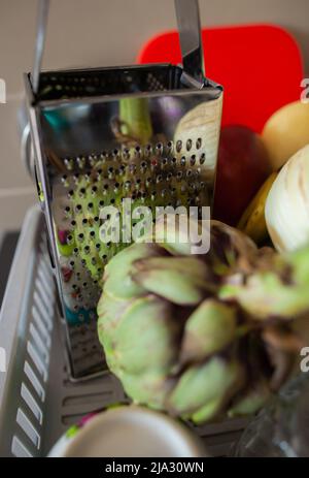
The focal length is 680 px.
Which is nearer to us in this shot, the white ceramic cup or the blurred red object?
The white ceramic cup
